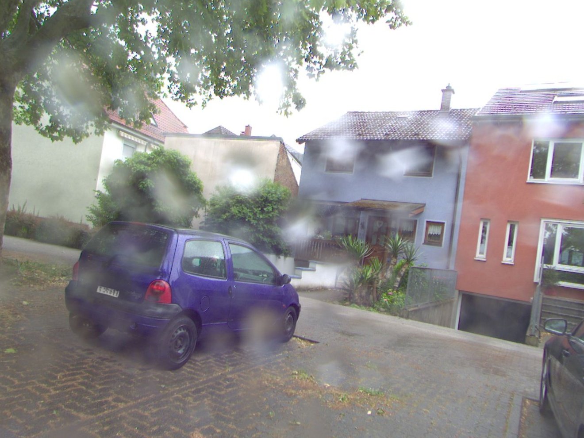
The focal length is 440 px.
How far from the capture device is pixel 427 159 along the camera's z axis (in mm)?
19840

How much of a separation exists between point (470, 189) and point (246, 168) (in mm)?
10641

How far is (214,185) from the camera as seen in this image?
2253 cm

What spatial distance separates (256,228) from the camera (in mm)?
17696

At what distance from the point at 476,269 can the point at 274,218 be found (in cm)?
782

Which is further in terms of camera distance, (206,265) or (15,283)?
(15,283)

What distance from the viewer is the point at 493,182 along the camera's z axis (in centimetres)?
1580

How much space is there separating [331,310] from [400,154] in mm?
9503

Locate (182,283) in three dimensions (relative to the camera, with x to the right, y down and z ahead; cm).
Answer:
(-112, 64, 444)

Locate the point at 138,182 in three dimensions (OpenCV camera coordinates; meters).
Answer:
(-6.13, -1.41, 17.39)

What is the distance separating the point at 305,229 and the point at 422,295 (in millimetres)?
8951

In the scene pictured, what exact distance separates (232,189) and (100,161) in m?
11.5

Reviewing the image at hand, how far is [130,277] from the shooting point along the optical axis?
4466 millimetres

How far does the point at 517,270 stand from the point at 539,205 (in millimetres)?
2244

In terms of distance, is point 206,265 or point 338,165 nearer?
point 206,265

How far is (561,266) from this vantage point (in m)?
14.4

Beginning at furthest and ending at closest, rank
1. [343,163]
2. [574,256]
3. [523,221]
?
[343,163] → [523,221] → [574,256]

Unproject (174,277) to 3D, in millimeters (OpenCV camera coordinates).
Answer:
(-1193, 572, 4418)

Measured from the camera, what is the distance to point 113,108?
506 inches

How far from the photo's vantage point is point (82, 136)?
45.3 feet

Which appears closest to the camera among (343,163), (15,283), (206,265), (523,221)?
(206,265)

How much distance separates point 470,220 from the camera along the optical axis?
16.0 m

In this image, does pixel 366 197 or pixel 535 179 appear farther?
pixel 366 197
